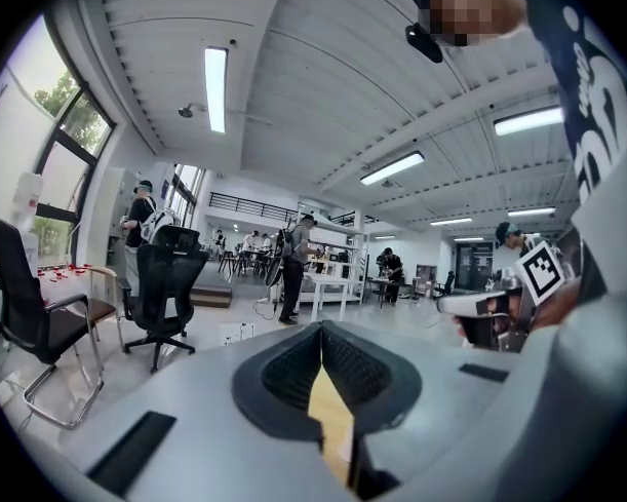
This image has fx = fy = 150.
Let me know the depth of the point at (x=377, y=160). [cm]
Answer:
245.5
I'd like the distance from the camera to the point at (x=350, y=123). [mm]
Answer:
1754
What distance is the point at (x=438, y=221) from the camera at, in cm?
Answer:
375.2
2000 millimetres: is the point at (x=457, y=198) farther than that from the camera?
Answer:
yes
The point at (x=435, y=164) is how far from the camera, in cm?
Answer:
210.1
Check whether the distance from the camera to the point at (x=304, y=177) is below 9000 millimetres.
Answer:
yes
